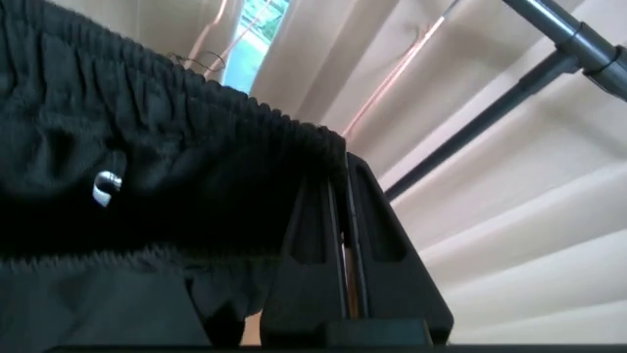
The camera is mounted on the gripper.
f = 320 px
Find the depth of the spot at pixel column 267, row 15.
25.7 inches
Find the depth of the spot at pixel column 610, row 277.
26.7 inches
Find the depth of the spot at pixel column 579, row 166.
21.7 inches
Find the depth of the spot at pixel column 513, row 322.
36.3 inches
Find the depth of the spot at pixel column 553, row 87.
21.4 inches
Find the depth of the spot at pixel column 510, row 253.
29.8 inches
